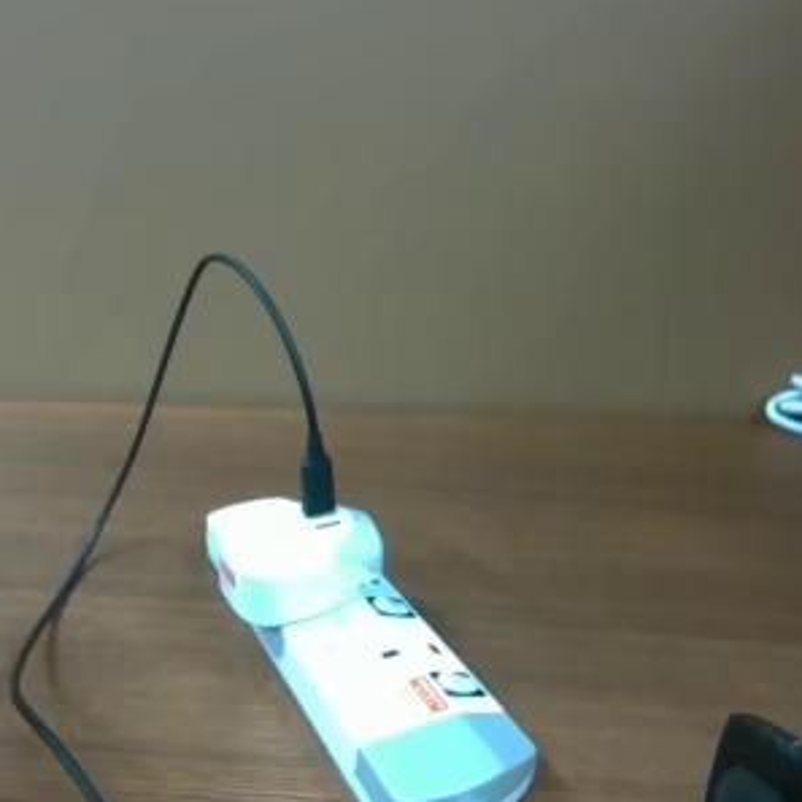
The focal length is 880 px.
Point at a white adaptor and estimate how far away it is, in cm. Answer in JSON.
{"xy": [425, 743], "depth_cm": 31.5}
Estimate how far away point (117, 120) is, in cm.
57.2
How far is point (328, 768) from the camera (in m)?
0.337
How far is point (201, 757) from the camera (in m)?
0.342
